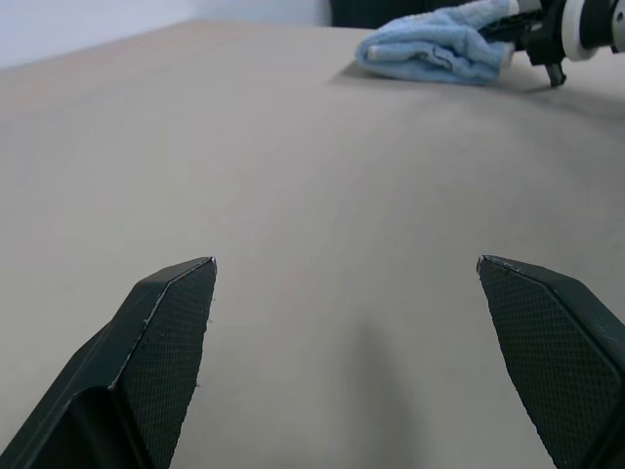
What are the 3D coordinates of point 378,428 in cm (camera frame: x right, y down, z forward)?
(2.0, 5.8, 11.5)

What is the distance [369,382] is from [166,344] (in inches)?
3.07

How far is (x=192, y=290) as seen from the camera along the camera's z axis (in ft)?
0.287

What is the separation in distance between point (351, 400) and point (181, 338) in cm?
6.7

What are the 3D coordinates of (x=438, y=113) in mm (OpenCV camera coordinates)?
(106, -103, 322)

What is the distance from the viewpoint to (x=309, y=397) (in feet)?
0.400

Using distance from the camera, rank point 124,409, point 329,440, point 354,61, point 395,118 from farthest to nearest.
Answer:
point 354,61 > point 395,118 > point 329,440 > point 124,409

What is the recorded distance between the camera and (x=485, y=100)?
1.125 feet

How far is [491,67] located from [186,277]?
0.383m

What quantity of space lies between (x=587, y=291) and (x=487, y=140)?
0.231m

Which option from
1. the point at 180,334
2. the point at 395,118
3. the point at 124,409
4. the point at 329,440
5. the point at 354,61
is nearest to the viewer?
the point at 124,409

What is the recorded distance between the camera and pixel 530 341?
79 mm

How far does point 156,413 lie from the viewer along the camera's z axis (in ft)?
0.218

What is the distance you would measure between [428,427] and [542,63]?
0.352m

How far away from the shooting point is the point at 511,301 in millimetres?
87

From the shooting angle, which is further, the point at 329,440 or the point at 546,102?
the point at 546,102

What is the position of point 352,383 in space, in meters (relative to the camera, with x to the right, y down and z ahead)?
(0.013, 0.049, 0.127)

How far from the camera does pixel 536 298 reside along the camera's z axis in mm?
77

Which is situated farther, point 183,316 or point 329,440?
point 329,440

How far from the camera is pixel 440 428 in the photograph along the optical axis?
4.42 inches

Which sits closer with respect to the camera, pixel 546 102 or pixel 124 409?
pixel 124 409

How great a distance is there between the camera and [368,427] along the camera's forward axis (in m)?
0.115

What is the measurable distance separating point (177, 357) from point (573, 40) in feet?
1.221
